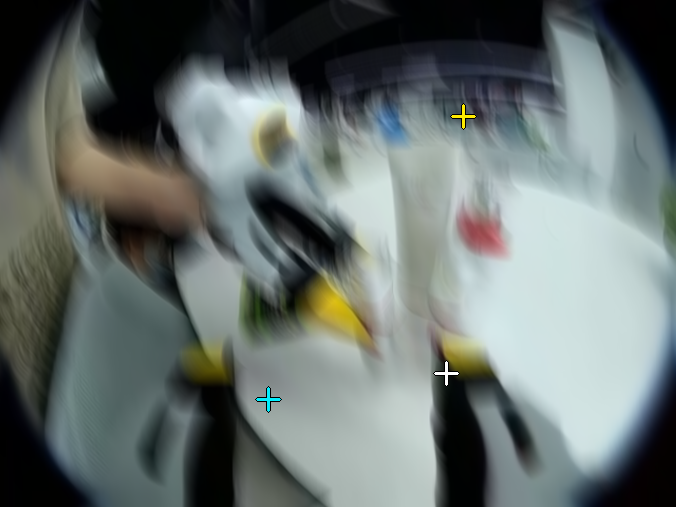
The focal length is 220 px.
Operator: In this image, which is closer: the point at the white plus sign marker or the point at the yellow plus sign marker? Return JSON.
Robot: {"estimate": "point at the white plus sign marker"}
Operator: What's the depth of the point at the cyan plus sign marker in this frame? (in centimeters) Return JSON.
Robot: {"estimate_cm": 17.3}
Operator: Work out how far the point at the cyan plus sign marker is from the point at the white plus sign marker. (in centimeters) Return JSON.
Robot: {"estimate_cm": 17.4}
